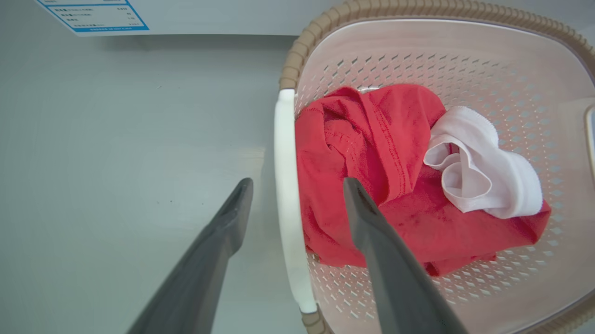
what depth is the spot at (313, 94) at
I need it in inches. 7.6 inches.
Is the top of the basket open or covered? Open at the top
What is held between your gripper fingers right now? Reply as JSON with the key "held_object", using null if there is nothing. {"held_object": null}
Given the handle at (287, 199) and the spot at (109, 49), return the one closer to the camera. The handle at (287, 199).
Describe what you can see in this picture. A pale perforated basket with a tan wrapped rim stands on a grey-green floor with red and white cloth items inside, and two dark gripper fingers reach in from the bottom of the view.
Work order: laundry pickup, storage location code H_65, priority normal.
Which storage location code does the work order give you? H_65
